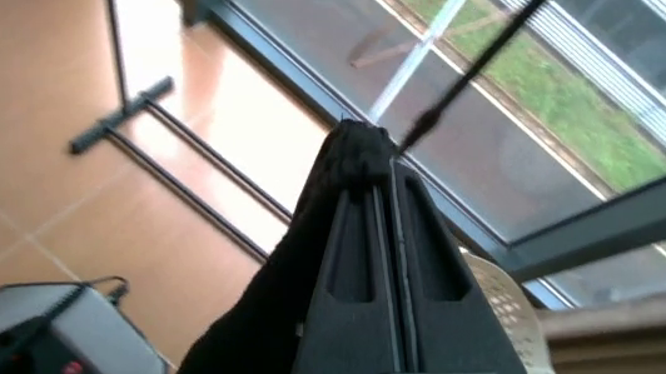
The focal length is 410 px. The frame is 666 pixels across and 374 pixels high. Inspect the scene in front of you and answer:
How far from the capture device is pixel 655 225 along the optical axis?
2.994 feet

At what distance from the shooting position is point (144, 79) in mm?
1364

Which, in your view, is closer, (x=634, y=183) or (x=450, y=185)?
(x=634, y=183)

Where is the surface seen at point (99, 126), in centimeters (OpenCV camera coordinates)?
(-69.5, -17.9, 123.7)

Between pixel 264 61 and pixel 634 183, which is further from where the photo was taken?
pixel 264 61

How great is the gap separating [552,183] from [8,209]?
1555 mm

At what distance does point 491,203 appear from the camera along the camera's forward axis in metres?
1.466

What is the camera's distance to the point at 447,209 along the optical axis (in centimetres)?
151.3

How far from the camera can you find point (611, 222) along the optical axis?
1.048 m

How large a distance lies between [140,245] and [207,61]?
27.31 inches

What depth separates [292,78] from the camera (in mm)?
1511

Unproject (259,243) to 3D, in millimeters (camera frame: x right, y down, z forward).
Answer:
(-225, 176, 1268)

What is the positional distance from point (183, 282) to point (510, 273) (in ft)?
3.446

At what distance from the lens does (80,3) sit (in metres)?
1.399

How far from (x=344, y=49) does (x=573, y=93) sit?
73.8 centimetres

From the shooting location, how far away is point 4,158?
1.139m

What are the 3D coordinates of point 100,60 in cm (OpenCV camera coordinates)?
(-74.8, -40.8, 134.0)

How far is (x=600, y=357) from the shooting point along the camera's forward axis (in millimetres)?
1117

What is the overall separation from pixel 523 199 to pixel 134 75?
4.481 feet

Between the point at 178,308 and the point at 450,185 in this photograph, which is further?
the point at 450,185

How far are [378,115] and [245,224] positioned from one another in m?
0.633
